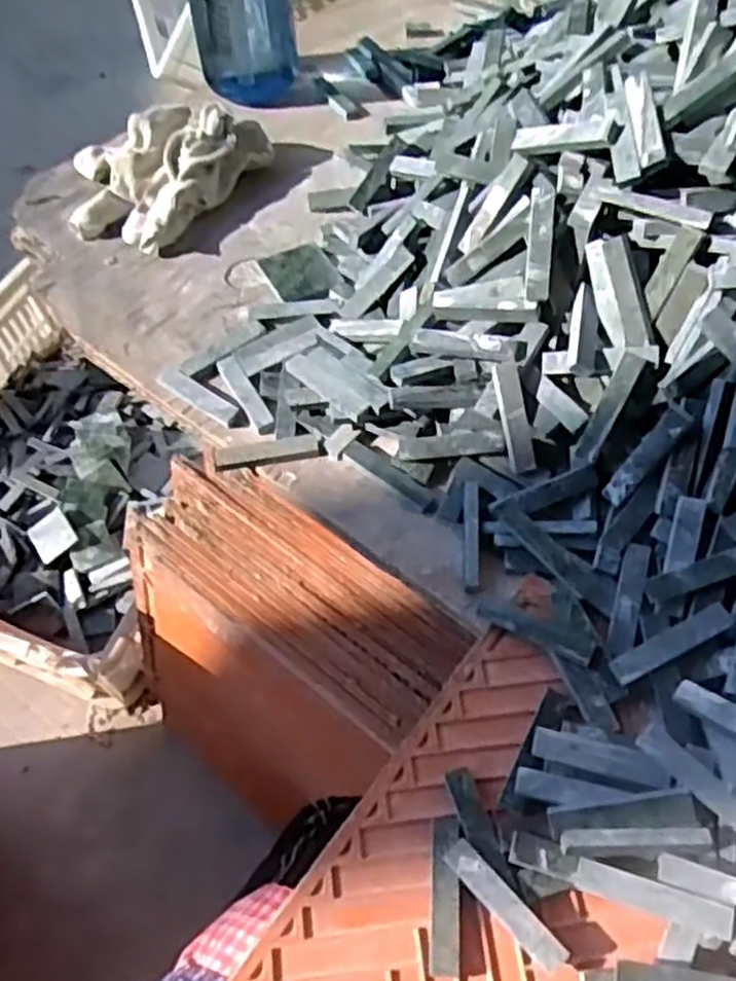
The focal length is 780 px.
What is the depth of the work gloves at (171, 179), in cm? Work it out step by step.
Endpoints: (81, 239), (253, 120)
Physical size ≈ 15.1 cm
Size in the image = √((253 − 81)² + (239 − 120)²) = 209 px
Depth = focal length × physical size / size in the image = 780 × 15.1 / 209 = 56.4 cm
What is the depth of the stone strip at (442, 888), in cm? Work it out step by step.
Endpoints: (444, 817), (444, 978)
Physical size ≈ 7.2 cm
Size in the image = 978 − 817 = 161 px
Depth = focal length × physical size / size in the image = 780 × 7.2 / 161 = 34.9 cm
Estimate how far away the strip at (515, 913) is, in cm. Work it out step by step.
Endpoints: (451, 845), (560, 966)
Physical size ≈ 7.2 cm
Size in the image = √((560 − 451)² + (966 − 845)²) = 163 px
Depth = focal length × physical size / size in the image = 780 × 7.2 / 163 = 34.5 cm
